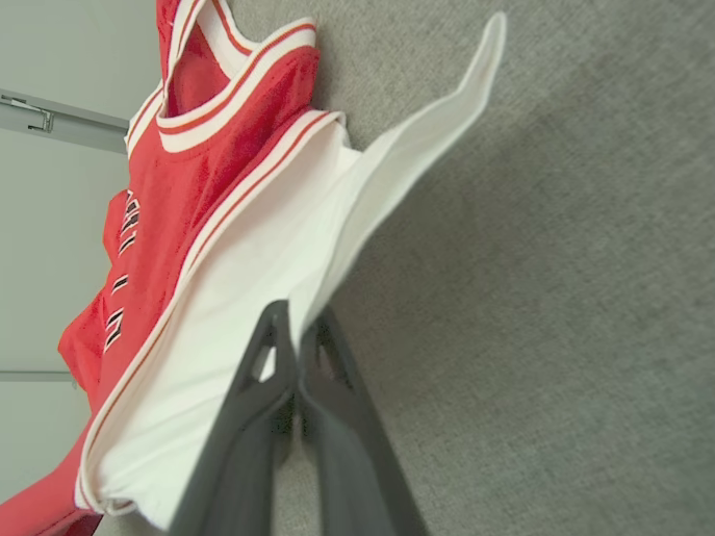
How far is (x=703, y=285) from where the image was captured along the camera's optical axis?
109 millimetres

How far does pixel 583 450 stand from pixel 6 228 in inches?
41.78

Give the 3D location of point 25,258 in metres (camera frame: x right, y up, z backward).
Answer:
(-0.688, 0.020, -0.977)

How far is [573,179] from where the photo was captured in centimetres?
12.4

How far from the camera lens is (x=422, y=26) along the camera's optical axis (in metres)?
0.159

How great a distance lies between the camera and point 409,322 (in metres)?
0.162

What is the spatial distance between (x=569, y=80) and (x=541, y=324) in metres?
0.056

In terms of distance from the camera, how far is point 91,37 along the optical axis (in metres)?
0.691

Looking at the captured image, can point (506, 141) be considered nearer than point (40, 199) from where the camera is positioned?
Yes

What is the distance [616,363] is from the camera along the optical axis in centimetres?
12.2

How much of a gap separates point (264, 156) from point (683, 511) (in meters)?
0.166

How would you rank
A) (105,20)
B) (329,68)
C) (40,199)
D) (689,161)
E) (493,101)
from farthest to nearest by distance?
(40,199)
(105,20)
(329,68)
(493,101)
(689,161)

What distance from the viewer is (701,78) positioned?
105 mm

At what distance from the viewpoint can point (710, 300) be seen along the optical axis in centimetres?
10.9

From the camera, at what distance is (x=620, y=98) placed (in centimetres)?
11.6

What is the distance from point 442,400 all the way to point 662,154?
8.4 centimetres

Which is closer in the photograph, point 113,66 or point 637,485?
point 637,485

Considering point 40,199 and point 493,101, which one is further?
point 40,199

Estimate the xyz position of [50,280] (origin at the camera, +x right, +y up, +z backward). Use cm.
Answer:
(-68.2, -2.7, -105.6)

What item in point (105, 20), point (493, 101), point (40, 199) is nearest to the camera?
point (493, 101)

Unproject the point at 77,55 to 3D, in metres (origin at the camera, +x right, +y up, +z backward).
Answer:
(-0.412, 0.316, -0.705)

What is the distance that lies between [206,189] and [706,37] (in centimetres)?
17.7

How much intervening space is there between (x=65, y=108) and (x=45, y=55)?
95 mm
